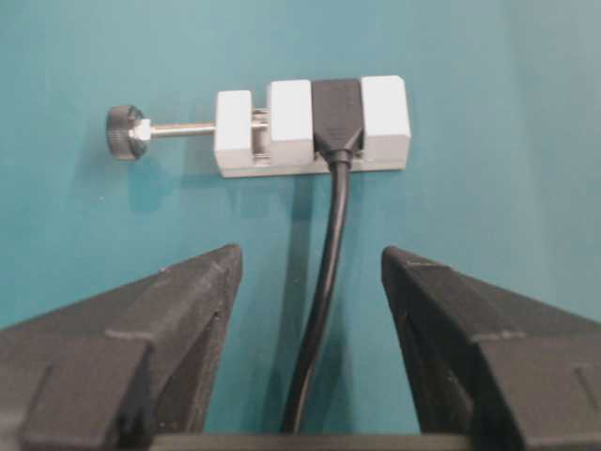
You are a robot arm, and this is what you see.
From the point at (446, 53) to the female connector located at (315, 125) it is 7.4 cm.
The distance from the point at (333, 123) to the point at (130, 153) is 6.7 cm.
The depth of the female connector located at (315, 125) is 19.2 cm.
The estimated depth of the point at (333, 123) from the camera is 19.2 cm.
